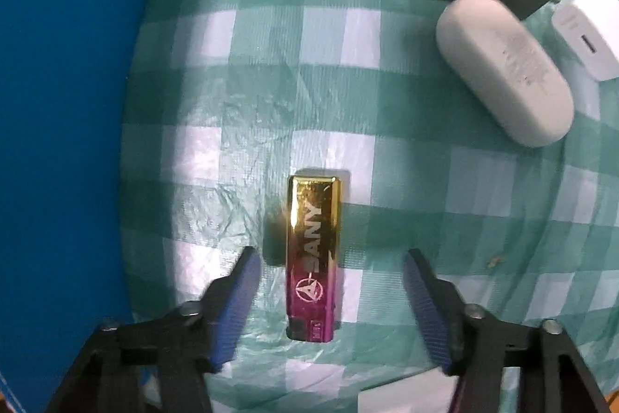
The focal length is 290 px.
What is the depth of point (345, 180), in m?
0.124
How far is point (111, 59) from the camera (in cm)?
10.8
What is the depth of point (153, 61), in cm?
12.5
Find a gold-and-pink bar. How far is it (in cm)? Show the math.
Pixel: (313, 255)
Edge pixels: (286, 257), (336, 259)
Apparent size = √((336 − 286)² + (259 − 257)²) = 50 px
Physical size ≈ 2.1 cm
Depth = focal length × physical size ÷ apparent size = 290 × 2.1 ÷ 50 = 12.2 cm
